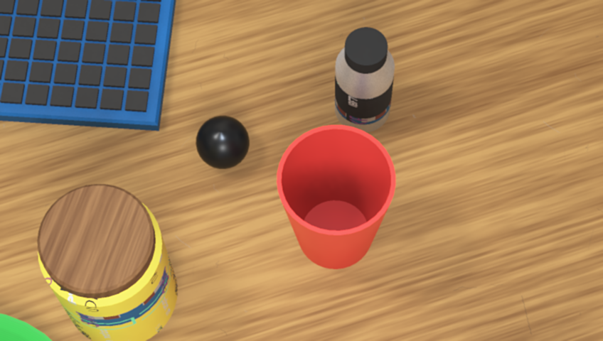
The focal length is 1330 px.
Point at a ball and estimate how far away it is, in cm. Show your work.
Pixel: (222, 142)
Endpoints: (195, 142), (249, 142)
Apparent size = 249 − 195 = 54 px
Actual size ≈ 3.9 cm
Depth = focal length × actual size / apparent size = 1330 × 3.9 / 54 = 96.1 cm
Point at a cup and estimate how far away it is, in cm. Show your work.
Pixel: (335, 192)
Endpoints: (287, 215), (394, 171)
Apparent size = √((394 − 287)² + (215 − 171)²) = 116 px
Actual size ≈ 7.7 cm
Depth = focal length × actual size / apparent size = 1330 × 7.7 / 116 = 88.3 cm
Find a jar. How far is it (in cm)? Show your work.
Pixel: (107, 263)
Endpoints: (49, 285), (165, 246)
Apparent size = √((165 − 49)² + (285 − 246)²) = 122 px
Actual size ≈ 7.8 cm
Depth = focal length × actual size / apparent size = 1330 × 7.8 / 122 = 85.0 cm
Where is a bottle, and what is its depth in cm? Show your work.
Pixel: (364, 80)
Endpoints: (335, 77), (392, 82)
Apparent size = √((392 − 335)² + (82 − 77)²) = 57 px
Actual size ≈ 4.1 cm
Depth = focal length × actual size / apparent size = 1330 × 4.1 / 57 = 95.7 cm
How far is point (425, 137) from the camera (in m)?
1.009
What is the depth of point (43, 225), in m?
0.852
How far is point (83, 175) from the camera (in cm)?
100.1
